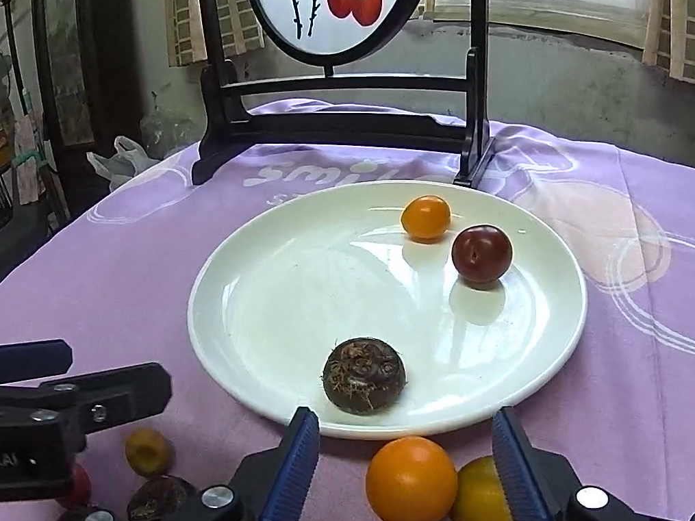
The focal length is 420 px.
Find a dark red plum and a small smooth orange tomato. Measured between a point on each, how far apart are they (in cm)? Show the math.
Dark red plum: pixel (481, 252), depth ≈ 27.1 cm
Small smooth orange tomato: pixel (424, 218), depth ≈ 32.1 cm
Gap across the image ≈ 4.9 cm
Depth gap = 32.1 - 27.1 = 5.0 cm
Total distance = √(gap across the image² + depth gap²) = √(4.9² + 5.0²) = 7.0 cm
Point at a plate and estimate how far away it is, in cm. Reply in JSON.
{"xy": [240, 337], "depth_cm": 25.5}
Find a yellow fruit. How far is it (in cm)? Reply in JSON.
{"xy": [484, 499], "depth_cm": 15.7}
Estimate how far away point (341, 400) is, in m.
0.20
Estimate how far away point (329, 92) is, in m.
1.05
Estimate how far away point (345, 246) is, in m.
0.34
